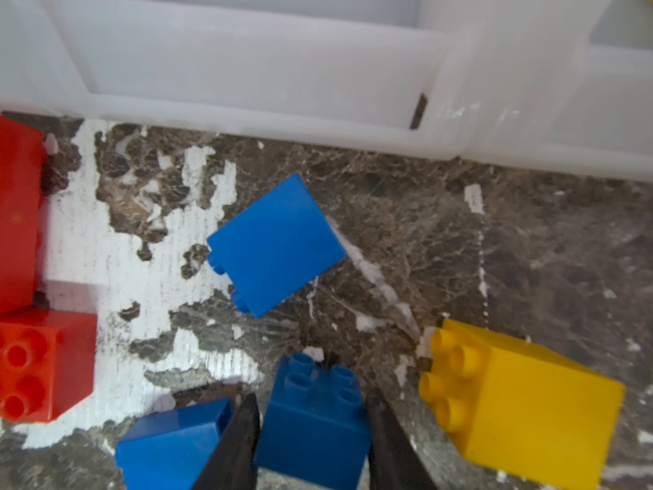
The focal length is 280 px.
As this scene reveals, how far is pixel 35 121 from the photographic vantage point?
0.108 meters

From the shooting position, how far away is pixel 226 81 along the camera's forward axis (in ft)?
0.237

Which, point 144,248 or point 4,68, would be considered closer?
point 4,68

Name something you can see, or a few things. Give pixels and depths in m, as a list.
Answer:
- small blue lego (314, 429): 0.078 m

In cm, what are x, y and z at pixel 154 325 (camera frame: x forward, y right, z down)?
(11.2, -7.0, 3.1)

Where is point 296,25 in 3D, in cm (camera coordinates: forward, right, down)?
(6.5, -0.7, -4.7)

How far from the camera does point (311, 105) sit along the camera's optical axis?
0.075 m

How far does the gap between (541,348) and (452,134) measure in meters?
0.081

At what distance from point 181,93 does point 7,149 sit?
7.4 cm

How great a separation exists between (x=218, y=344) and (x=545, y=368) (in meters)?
0.110

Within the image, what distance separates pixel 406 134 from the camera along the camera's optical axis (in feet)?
0.257

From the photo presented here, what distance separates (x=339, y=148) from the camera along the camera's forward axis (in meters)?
0.112

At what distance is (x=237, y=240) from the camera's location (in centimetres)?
9.6

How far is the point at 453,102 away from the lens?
0.233 ft

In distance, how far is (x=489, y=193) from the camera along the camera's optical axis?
114 millimetres

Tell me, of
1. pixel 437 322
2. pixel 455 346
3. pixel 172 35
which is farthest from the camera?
pixel 437 322

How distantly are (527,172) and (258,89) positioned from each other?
10.3cm

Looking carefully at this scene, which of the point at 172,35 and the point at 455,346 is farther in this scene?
the point at 455,346
